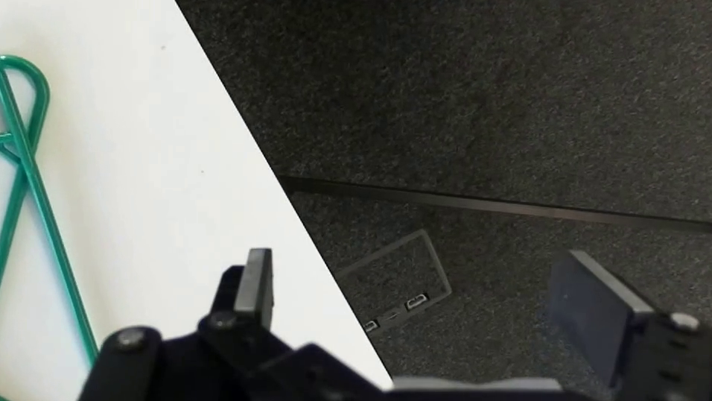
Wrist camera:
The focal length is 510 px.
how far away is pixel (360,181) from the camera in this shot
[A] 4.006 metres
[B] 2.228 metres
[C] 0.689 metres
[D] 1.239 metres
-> [D] 1.239 metres
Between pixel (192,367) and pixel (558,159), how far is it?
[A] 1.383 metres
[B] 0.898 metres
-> [A] 1.383 metres
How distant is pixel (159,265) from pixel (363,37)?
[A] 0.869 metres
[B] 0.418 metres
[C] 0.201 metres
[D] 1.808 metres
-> [A] 0.869 metres
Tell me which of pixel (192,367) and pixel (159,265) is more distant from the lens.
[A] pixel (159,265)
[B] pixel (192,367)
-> [A] pixel (159,265)
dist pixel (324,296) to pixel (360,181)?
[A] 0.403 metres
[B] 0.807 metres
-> [B] 0.807 metres
